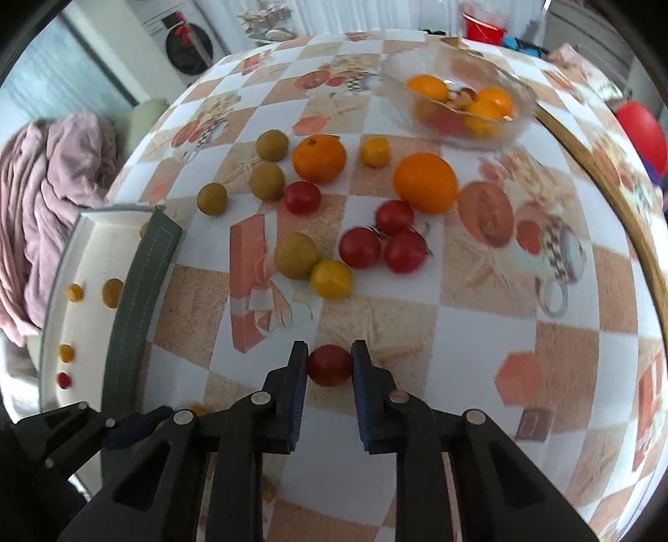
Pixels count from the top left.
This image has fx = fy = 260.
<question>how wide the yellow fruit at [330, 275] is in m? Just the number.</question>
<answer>0.022</answer>
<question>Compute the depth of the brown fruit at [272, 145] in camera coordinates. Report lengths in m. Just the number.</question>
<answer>0.174</answer>
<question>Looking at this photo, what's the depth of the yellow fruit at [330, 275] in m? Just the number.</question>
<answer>0.130</answer>
